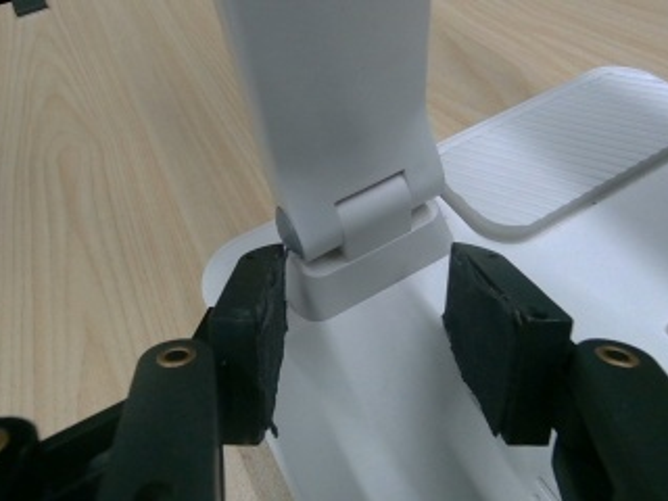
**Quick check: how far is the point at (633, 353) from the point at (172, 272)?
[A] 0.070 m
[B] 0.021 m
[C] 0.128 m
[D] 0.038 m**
C

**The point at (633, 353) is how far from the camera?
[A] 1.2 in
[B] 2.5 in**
B

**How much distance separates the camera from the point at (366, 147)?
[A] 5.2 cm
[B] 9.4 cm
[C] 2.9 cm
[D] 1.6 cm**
B

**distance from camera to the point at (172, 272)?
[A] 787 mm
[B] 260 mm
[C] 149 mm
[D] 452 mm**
C

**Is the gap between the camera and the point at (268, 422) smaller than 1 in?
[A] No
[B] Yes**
A

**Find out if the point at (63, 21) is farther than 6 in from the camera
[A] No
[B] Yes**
B

